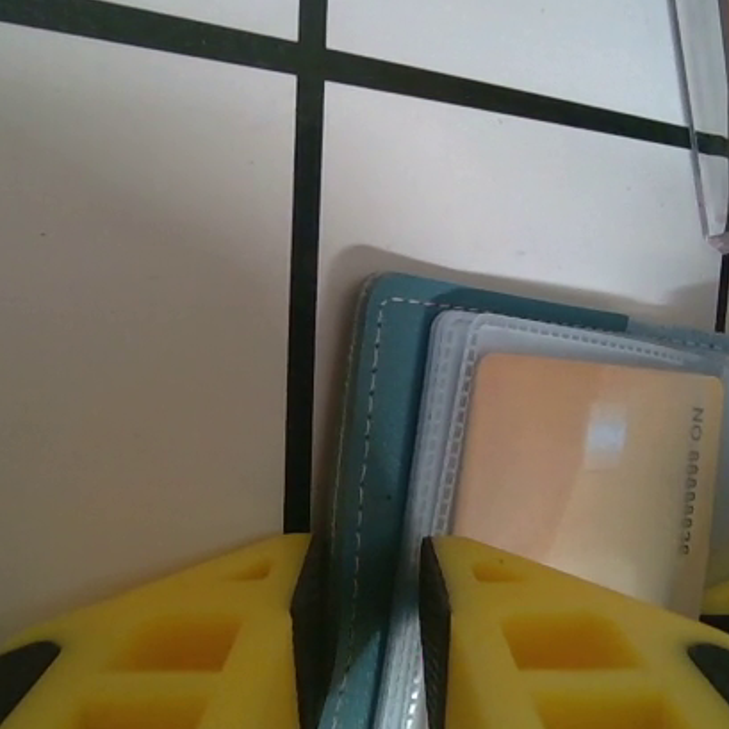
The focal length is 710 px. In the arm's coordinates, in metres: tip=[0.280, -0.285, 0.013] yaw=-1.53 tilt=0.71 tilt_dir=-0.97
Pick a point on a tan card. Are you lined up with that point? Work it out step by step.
Tan card: at (587, 480)
Where the gripper would land, going straight down: (374, 567)
Error right in the picture ≈ 0.036 m
Error up in the picture ≈ 0.007 m
Picture right, in the arm's axes = (cos(yaw), sin(yaw)) = (cos(-1.53), sin(-1.53)) = (0.041, -0.999)
Picture up, in the arm's axes = (-sin(yaw), cos(yaw)) = (0.999, 0.041)
Move = error right × picture right + error up × picture up = 0.036 × (0.041, -0.999) + 0.007 × (0.999, 0.041) = (0.008, -0.036) m
Target = tip + move = (0.280, -0.285) + (0.008, -0.036) = (0.288, -0.321) m
Length of the move = √(0.008² + (-0.036)²) = 0.037 m
Lined up (within 0.02 m)? 0.037 ≥ 0.02, so no
